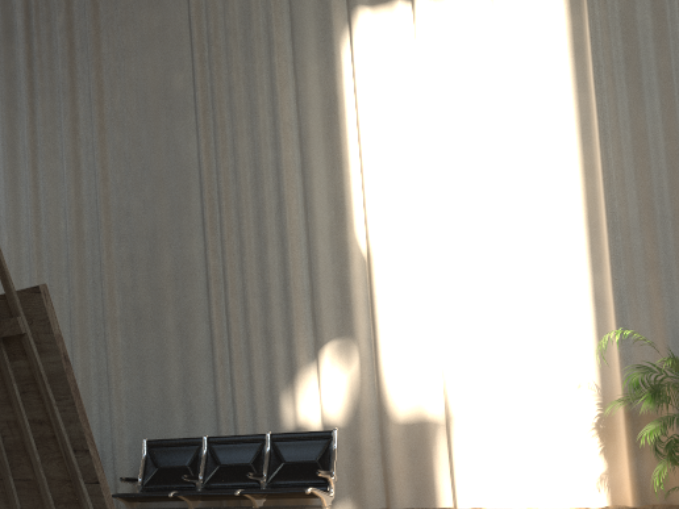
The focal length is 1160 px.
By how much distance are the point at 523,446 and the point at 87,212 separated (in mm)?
4759

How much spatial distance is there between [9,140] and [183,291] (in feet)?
8.39

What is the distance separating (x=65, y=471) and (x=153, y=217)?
784 cm

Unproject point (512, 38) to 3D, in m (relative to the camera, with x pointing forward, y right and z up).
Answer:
(9.86, 1.40, 1.75)

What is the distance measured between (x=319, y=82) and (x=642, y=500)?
14.6 ft

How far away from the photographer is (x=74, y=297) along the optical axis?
1112cm

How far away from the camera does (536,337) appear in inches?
377

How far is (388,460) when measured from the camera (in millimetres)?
9865

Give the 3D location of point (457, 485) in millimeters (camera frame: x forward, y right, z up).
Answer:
(9628, 974, -1924)

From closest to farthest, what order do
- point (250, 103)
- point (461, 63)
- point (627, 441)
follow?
point (627, 441) < point (461, 63) < point (250, 103)

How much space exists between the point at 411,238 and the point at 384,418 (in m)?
1.55

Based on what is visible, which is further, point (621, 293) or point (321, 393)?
point (321, 393)

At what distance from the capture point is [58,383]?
3.10 meters

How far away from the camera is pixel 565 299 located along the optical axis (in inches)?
375

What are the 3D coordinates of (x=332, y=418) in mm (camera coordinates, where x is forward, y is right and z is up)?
(10108, -63, -1443)

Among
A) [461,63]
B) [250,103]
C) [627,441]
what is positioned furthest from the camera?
[250,103]

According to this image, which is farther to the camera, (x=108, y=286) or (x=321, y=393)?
(x=108, y=286)

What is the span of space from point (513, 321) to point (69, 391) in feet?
22.9

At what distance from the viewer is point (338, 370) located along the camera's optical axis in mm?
10160

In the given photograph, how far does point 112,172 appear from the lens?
36.7 feet

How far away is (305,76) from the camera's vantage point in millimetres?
10441

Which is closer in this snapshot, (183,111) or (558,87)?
(558,87)

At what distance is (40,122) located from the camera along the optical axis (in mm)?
11442
